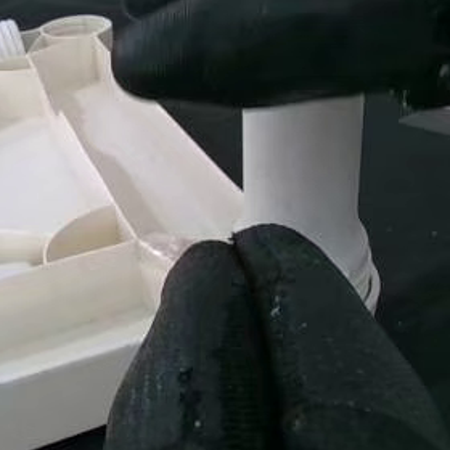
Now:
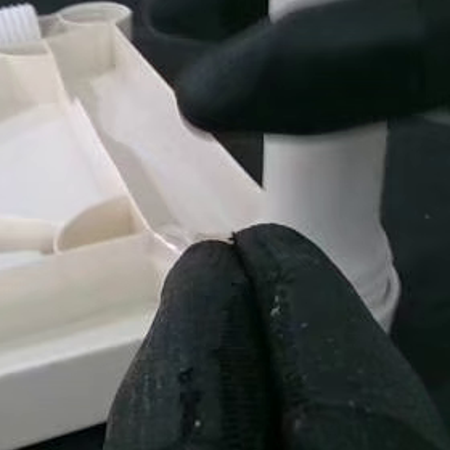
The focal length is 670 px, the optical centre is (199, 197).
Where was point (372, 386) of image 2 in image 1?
on the gripper
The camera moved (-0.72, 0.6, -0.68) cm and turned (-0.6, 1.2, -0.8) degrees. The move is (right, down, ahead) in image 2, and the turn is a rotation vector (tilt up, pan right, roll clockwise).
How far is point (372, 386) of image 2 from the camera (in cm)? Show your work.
In image 1: it moves with the camera, so can't triangulate
Estimated depth: about 6.3 cm
